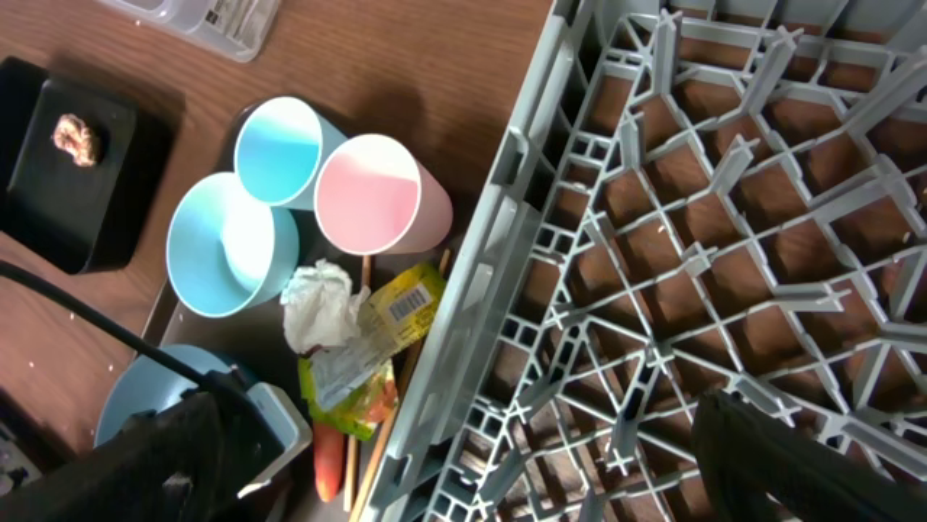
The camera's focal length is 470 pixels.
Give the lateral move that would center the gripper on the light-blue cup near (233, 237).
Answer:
21.2 centimetres left
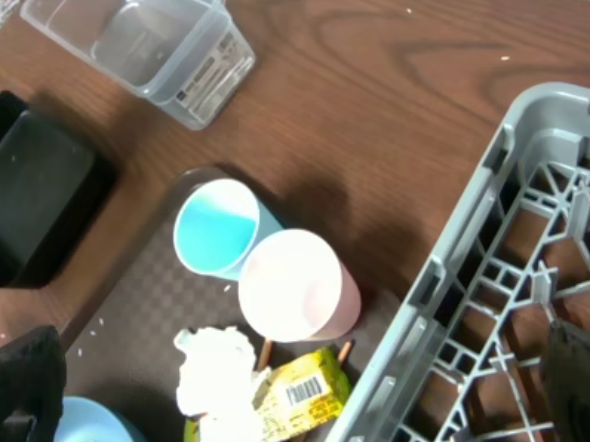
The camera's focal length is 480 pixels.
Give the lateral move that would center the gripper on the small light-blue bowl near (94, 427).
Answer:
19.4 centimetres left
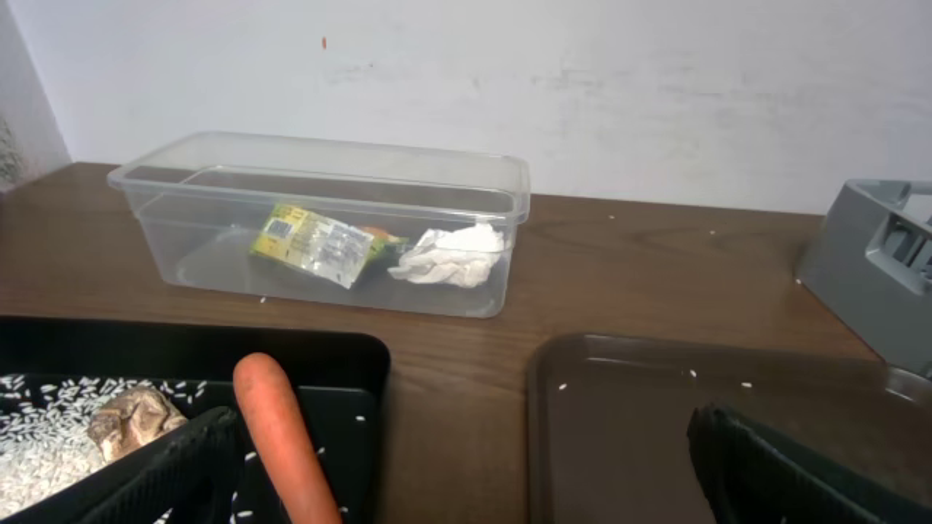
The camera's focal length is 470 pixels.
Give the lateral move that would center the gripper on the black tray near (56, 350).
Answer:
26.9 centimetres left
